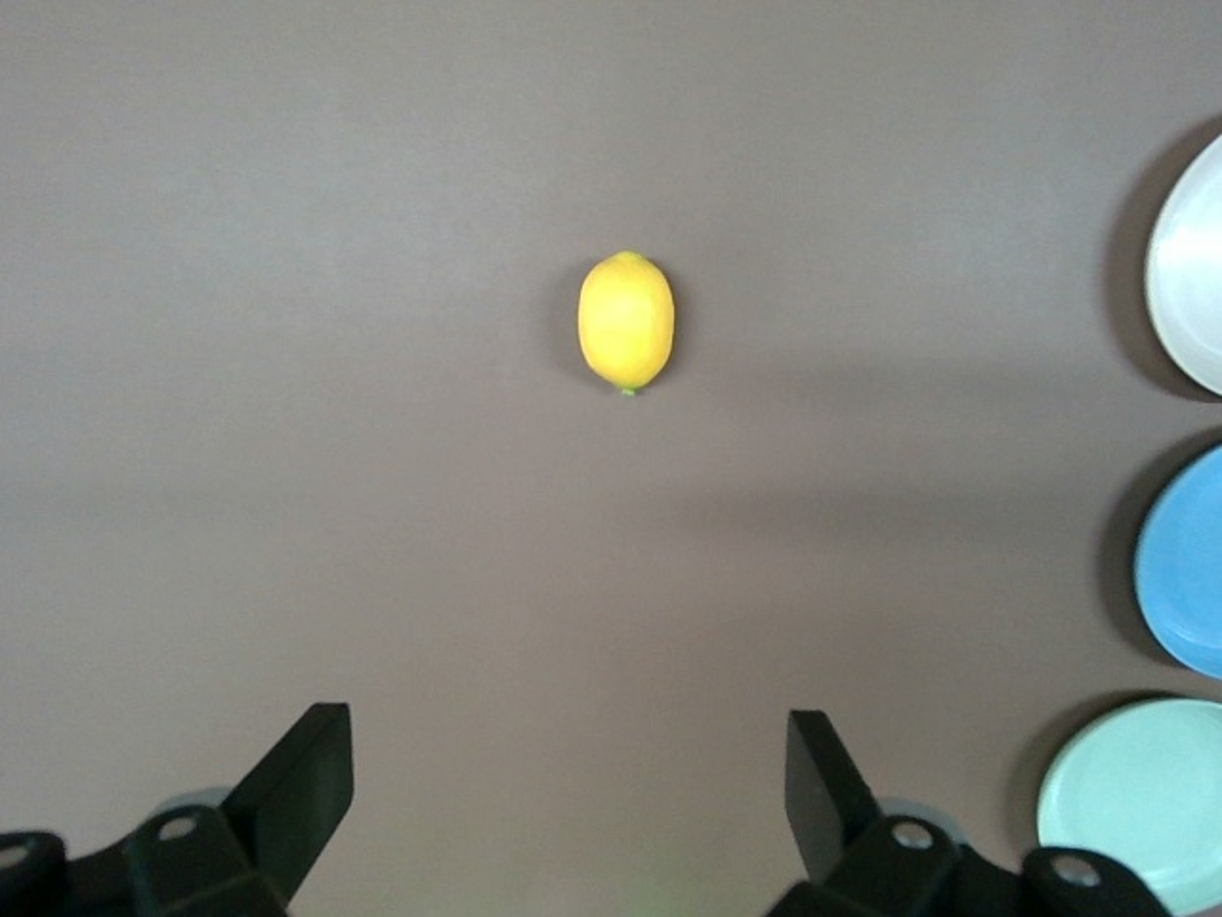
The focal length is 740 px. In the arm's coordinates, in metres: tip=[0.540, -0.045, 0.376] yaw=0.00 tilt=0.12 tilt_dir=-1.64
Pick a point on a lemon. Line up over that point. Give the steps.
Lemon: pixel (625, 306)
Spot straight below the gripper: (606, 447)
Error right in the picture ~ 0.015 m
Error up in the picture ~ 0.099 m
Picture right, in the arm's axes = (cos(yaw), sin(yaw)) = (cos(0.00), sin(0.00)) = (1.000, 0.000)
Picture up, in the arm's axes = (-sin(yaw), cos(yaw)) = (0.000, 1.000)
Move = error right * picture right + error up * picture up = 0.015 * (1.000, 0.000) + 0.099 * (0.000, 1.000) = (0.015, 0.099) m
New position = tip + move = (0.540, -0.045) + (0.015, 0.099) = (0.555, 0.054) m
Length of the move = sqrt(0.015**2 + 0.099**2) = 0.100 m
Lined up before the move (within 0.02 m)? 0.100 >= 0.02, so no
